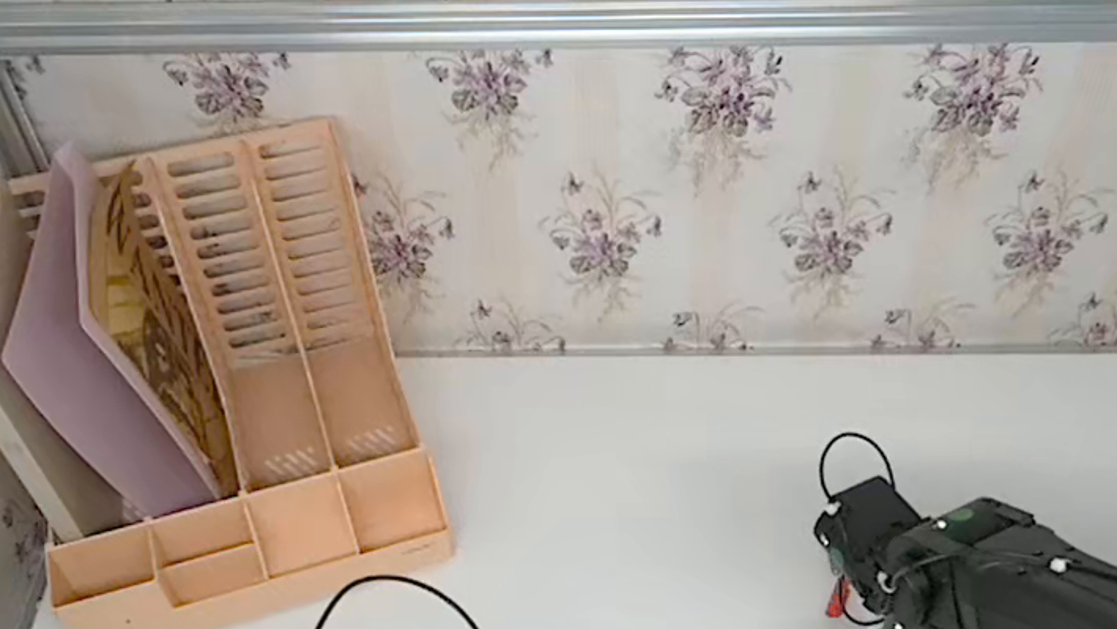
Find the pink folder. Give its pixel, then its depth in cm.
(134, 451), 93.5 cm
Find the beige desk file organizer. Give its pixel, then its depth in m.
(243, 271), 1.120 m
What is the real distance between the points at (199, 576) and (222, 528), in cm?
4.4
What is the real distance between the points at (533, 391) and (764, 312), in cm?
26.5
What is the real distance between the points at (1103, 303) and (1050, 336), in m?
0.064
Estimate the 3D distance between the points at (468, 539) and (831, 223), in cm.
48.1
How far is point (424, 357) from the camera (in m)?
1.264
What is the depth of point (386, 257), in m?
1.181
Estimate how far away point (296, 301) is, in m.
1.162
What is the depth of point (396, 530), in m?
1.046
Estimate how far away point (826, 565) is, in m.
1.063
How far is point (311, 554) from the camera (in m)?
1.015
